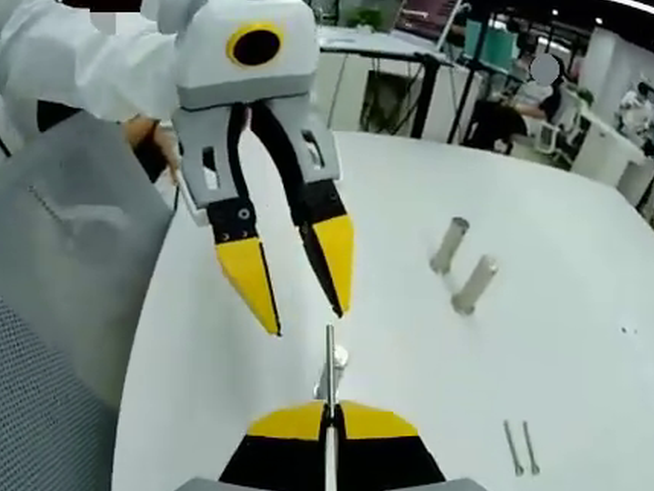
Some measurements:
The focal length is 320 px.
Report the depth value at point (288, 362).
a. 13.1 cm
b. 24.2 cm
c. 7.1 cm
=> b
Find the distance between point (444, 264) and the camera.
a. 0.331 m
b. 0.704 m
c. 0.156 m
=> a
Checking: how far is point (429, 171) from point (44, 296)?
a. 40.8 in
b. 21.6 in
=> b
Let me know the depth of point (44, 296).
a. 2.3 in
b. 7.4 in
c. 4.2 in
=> b
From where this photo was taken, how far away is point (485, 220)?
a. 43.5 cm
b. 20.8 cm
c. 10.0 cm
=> a
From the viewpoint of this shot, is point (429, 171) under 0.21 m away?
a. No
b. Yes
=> a
